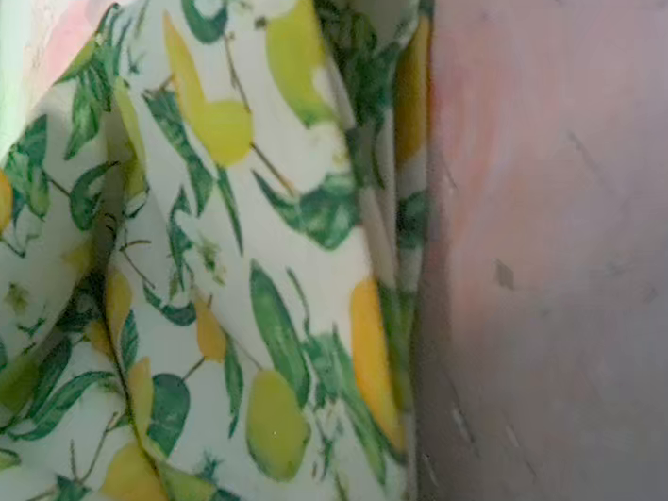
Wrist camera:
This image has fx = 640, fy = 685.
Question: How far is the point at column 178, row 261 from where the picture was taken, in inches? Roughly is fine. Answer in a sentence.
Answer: The point at column 178, row 261 is at a depth of 5 inches.

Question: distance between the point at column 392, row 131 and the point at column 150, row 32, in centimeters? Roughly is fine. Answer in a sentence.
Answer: distance from the point at column 392, row 131 to the point at column 150, row 32 is roughly 5 centimeters

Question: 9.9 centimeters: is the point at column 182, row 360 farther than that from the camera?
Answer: yes

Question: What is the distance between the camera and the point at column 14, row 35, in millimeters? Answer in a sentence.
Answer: The camera sees the point at column 14, row 35 at a depth of 391 millimeters.

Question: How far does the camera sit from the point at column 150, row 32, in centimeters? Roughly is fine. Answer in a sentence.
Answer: The point at column 150, row 32 is at a depth of 11 centimeters.

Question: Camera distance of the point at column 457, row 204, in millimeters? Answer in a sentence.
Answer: The range from the camera to the point at column 457, row 204 is 93 millimeters.

